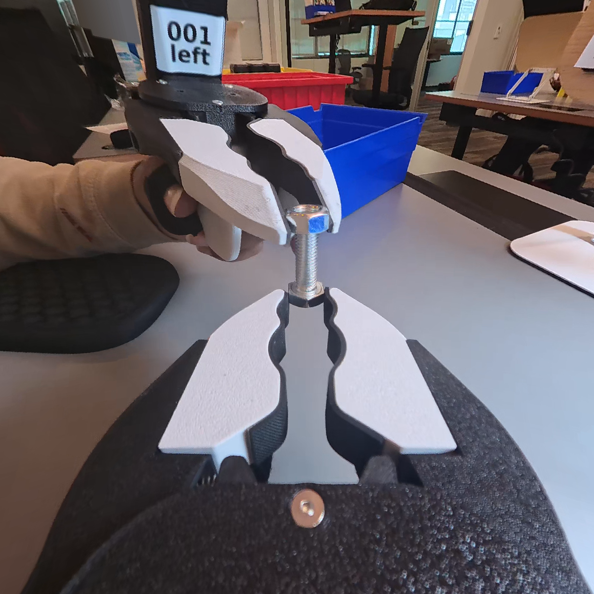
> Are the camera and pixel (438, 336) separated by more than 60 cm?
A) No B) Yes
A
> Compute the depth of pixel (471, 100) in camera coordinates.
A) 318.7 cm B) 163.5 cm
B
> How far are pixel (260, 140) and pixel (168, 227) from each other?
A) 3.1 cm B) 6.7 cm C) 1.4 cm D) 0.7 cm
B
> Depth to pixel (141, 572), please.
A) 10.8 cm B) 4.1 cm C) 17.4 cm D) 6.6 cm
B
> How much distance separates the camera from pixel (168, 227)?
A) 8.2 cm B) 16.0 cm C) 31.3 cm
B
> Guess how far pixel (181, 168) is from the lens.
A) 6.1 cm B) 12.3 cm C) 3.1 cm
B
